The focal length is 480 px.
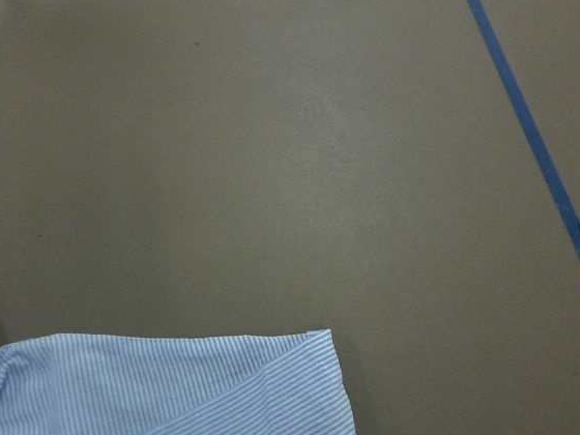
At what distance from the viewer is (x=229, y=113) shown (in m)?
0.330

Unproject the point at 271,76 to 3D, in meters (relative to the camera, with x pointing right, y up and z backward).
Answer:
(-0.013, 0.101, -0.344)

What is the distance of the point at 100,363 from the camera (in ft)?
0.847

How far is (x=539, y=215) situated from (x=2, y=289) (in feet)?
1.073

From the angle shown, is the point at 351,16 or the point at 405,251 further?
the point at 351,16

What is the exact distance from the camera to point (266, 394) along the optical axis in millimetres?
246

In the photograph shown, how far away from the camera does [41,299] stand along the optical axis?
275 millimetres

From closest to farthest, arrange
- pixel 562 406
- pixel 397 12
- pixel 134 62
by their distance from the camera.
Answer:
pixel 562 406, pixel 134 62, pixel 397 12

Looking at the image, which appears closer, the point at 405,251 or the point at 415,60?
the point at 405,251

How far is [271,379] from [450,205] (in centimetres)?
15.4

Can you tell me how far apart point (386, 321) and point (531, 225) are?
0.111 metres

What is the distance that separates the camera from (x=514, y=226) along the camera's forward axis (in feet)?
0.978

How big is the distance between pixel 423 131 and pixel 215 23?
0.175 meters

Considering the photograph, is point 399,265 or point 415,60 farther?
point 415,60

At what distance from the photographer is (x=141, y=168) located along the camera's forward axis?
311mm

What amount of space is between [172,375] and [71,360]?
5.5 centimetres

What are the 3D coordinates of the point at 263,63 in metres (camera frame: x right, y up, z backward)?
(-0.019, 0.111, -0.348)

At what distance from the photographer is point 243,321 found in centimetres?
27.2

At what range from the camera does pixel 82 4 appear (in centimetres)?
37.0

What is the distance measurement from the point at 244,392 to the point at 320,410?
0.043 meters

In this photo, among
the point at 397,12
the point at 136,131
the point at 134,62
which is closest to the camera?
the point at 136,131

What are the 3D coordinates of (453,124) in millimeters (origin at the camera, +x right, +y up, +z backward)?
(110, 63, -328)

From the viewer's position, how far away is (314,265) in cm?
28.6
